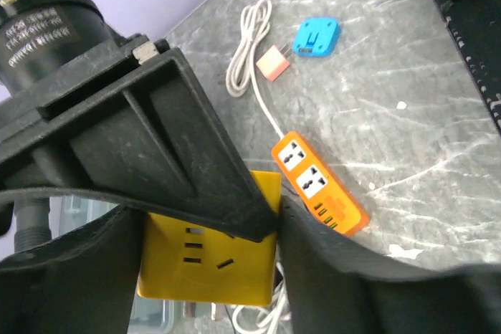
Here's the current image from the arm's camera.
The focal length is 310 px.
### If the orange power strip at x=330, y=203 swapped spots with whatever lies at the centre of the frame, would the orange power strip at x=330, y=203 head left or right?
left

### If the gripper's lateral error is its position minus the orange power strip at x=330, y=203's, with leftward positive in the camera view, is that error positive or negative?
positive

